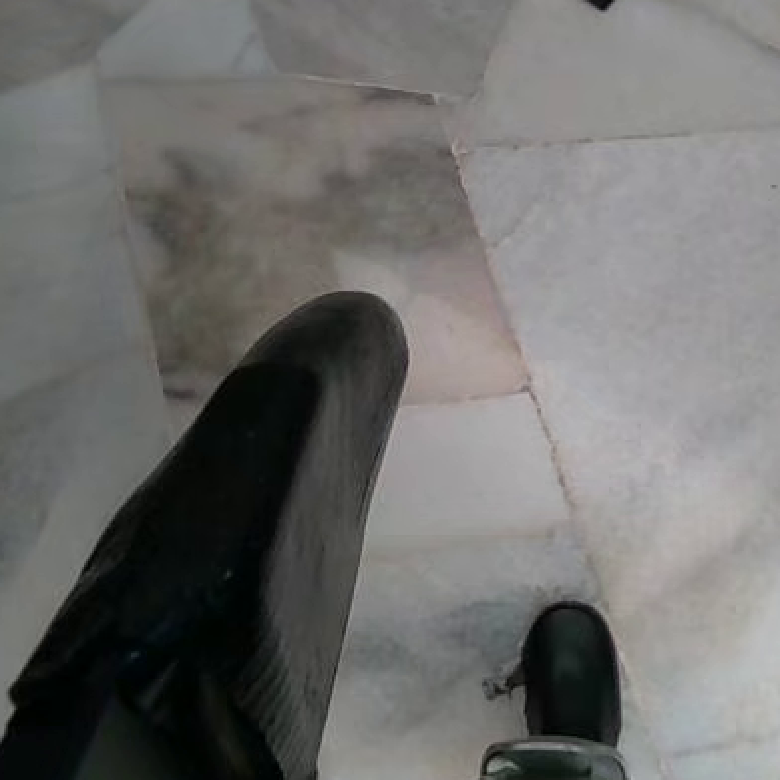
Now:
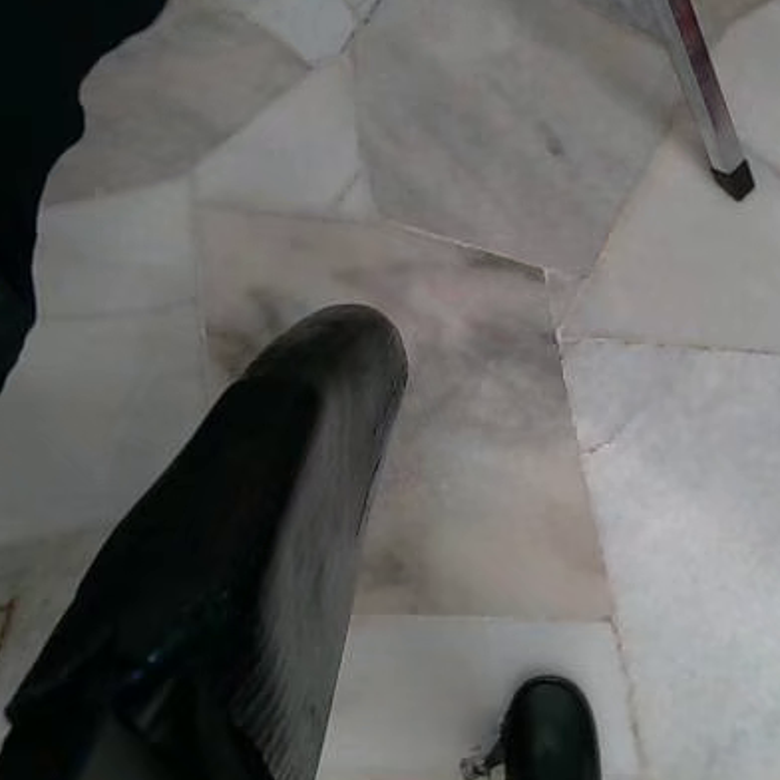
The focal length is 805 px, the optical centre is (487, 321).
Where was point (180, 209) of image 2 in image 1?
[88, 91]
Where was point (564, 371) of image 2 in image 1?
[461, 179]
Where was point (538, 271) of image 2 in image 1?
[428, 97]
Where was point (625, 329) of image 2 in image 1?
[514, 135]
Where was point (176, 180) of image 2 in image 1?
[81, 65]
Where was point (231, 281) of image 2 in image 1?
[144, 148]
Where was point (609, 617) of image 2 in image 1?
[528, 387]
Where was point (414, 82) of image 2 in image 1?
out of view
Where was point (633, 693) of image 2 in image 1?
[557, 450]
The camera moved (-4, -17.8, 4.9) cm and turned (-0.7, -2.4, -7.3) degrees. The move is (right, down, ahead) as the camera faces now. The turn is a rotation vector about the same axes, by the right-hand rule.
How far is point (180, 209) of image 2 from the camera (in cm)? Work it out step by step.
Same point in image 1: (88, 91)
Lens distortion: small
Without the rotation = (88, 91) rotated by (0.7, 2.4, 7.3) degrees = (160, 39)
Parallax in y = 39 - 209 = -170 px
Pixels from centre = 39 - 321 = -282 px
Depth = (focal length × move down - pixels from centre × move ahead) / parallax = (805 × (-17.8) - (-282) × 4.9) / (-170) = (-14329 - (-1381.8)) / (-170) = -12947.2 / (-170) = 76.2 cm
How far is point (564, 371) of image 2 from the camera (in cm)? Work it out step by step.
Same point in image 1: (461, 179)
Lens distortion: small
Without the rotation = (461, 179) rotated by (0.7, 2.4, 7.3) degrees = (514, 169)
Parallax in y = 169 - 371 = -202 px
Pixels from centre = 169 - 321 = -152 px
Depth = (focal length × move down - pixels from centre × move ahead) / parallax = (805 × (-17.8) - (-152) × 4.9) / (-202) = (-14329 - (-744.8)) / (-202) = -13584.2 / (-202) = 67.2 cm
